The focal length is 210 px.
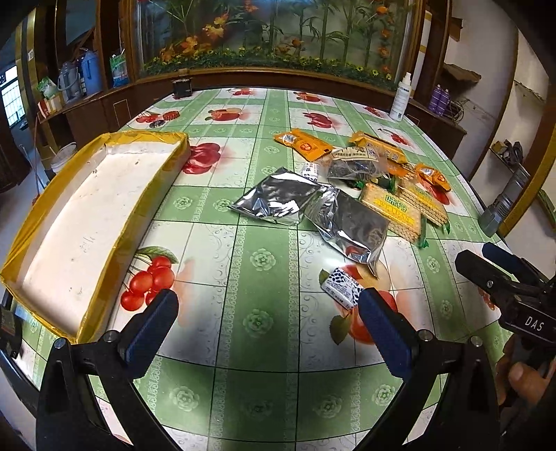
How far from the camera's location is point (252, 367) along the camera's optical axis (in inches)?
5.16

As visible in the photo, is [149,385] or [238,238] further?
[238,238]

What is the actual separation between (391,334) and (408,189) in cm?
23.5

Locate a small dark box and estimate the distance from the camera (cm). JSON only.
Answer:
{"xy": [182, 88], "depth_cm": 49.9}

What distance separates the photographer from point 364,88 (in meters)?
1.033

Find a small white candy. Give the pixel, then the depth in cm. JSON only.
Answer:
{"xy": [342, 286], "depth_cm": 16.2}

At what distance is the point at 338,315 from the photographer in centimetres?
16.0

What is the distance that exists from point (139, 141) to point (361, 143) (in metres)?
0.351

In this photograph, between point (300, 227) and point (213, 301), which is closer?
point (213, 301)

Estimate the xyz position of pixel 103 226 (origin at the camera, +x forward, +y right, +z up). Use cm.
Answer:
(20.0, -19.5, 0.1)

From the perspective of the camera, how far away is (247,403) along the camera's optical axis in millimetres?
112

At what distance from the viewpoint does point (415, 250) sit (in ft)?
0.684

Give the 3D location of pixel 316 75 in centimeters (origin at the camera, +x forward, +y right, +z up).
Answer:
(100.2, 29.0, 89.8)

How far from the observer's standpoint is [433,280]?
18.3 centimetres

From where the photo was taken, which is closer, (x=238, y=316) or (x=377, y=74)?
(x=238, y=316)

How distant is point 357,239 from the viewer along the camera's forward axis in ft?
0.603

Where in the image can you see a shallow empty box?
[80,229]

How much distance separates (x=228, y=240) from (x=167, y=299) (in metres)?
0.113

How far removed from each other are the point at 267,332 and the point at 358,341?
2.96 inches

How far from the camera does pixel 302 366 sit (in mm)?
133
